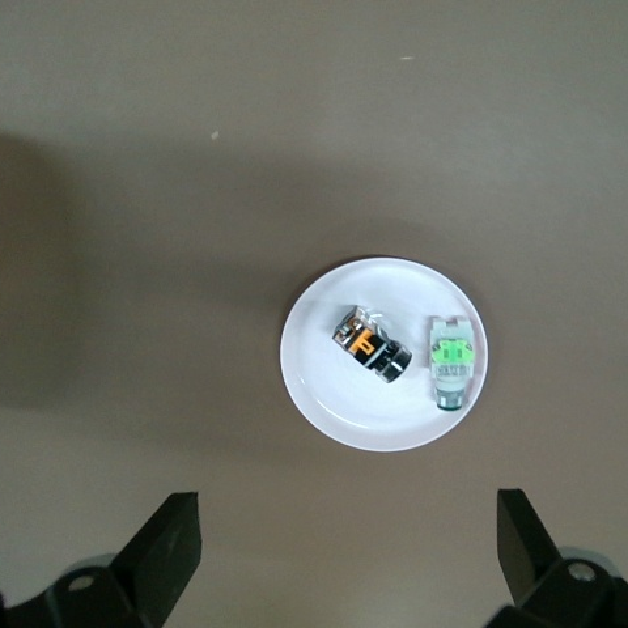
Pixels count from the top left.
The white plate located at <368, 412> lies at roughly 47.9 cm from the camera.
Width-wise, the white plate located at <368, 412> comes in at 18.4 cm.
